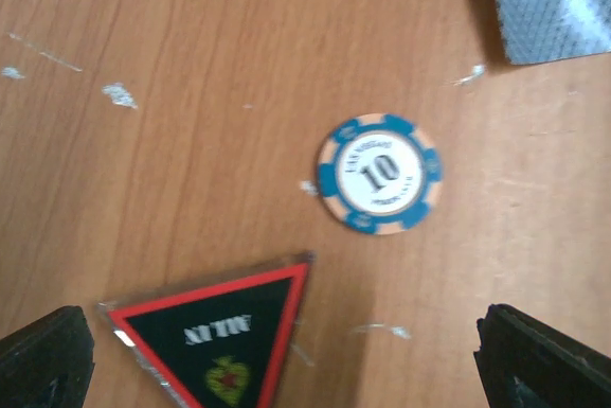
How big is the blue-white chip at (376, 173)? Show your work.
True span ≈ 4.1 cm
Opposite edges: (318, 173), (442, 173)
Span in pixels = 442 − 318 = 124 px
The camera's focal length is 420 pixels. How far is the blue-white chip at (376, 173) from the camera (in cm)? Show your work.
Depth = focal length × true span ÷ span in pixels = 420 × 4.1 ÷ 124 = 13.9 cm
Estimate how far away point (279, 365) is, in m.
0.121
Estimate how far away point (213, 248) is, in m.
0.134
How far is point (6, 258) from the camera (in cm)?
13.3
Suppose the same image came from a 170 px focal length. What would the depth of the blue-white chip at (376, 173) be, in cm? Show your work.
Depth = focal length × true span ÷ span in pixels = 170 × 4.1 ÷ 124 = 5.6 cm
